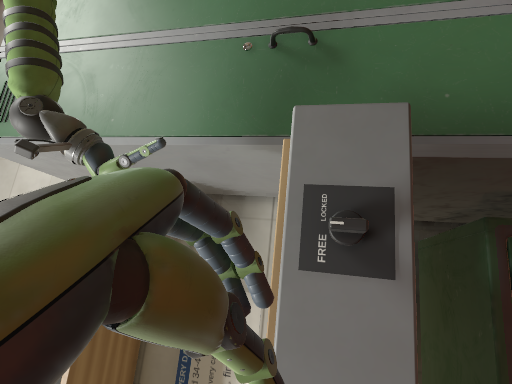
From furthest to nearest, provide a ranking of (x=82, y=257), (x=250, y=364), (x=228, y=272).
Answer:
(x=228, y=272) > (x=250, y=364) > (x=82, y=257)

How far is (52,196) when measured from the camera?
0.241 feet

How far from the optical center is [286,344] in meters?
0.278

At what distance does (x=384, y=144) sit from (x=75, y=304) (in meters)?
0.308

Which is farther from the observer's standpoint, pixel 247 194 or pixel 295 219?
pixel 247 194

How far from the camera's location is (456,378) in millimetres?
590

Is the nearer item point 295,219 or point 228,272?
point 228,272

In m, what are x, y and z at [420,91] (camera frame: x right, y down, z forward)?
(0.318, -0.194, 0.573)

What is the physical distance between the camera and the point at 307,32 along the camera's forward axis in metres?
0.627

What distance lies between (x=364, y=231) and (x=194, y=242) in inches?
6.03

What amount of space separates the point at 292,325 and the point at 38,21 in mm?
639

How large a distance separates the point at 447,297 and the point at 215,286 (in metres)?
0.731

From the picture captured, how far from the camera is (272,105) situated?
2.093 feet

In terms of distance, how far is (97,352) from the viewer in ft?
2.721

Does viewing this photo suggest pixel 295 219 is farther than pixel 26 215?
Yes

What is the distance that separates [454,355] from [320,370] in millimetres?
513

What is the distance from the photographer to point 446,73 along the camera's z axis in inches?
22.49

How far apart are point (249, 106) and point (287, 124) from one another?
98mm

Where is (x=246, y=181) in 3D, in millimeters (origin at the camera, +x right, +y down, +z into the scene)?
(-29, -32, 897)

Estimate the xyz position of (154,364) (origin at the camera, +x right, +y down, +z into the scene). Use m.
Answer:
(-0.340, 0.578, 0.994)

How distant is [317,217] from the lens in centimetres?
30.1

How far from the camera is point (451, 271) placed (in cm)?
63.6

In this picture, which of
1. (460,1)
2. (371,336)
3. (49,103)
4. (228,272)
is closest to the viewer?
(228,272)
